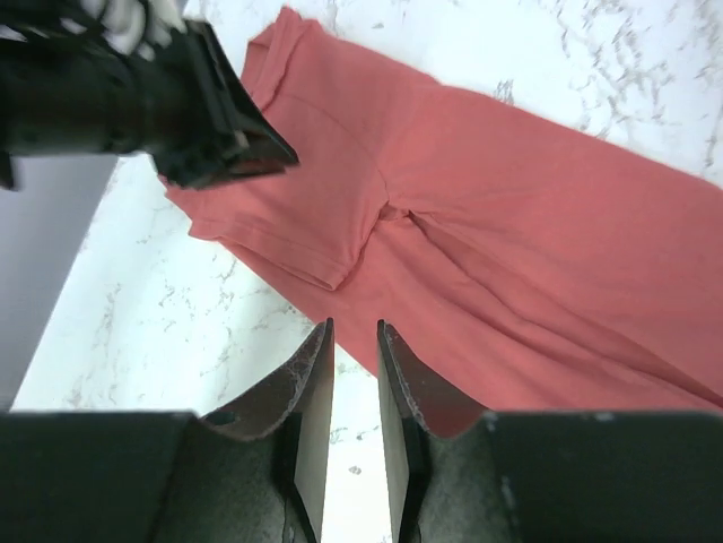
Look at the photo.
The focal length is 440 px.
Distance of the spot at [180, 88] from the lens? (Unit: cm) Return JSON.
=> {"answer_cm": 27.1}
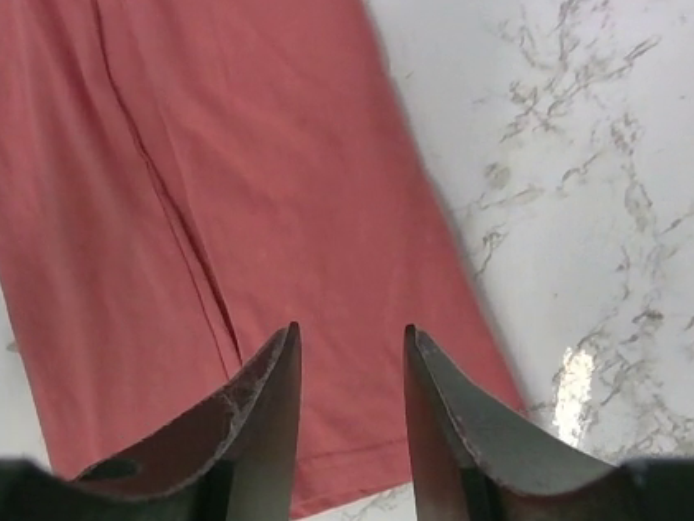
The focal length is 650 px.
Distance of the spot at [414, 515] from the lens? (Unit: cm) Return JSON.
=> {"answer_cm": 31.7}
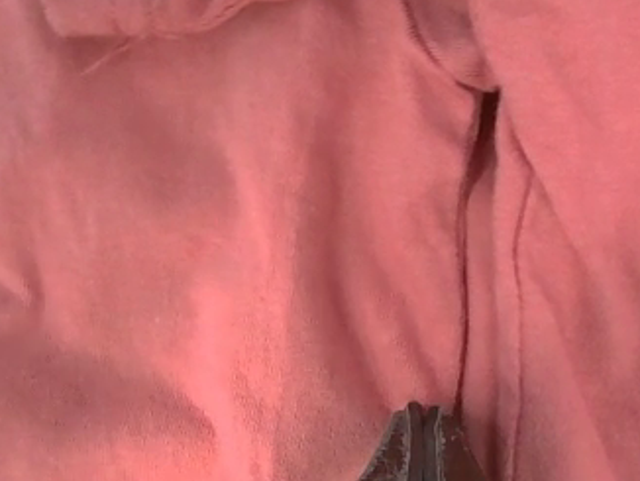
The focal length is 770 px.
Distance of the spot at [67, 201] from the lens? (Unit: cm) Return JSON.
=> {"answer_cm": 16.2}
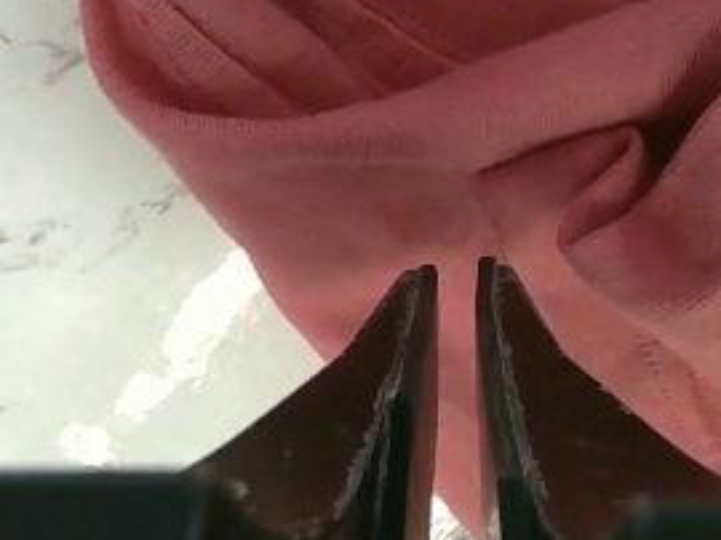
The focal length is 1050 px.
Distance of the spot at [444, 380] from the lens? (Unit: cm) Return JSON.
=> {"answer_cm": 17.6}
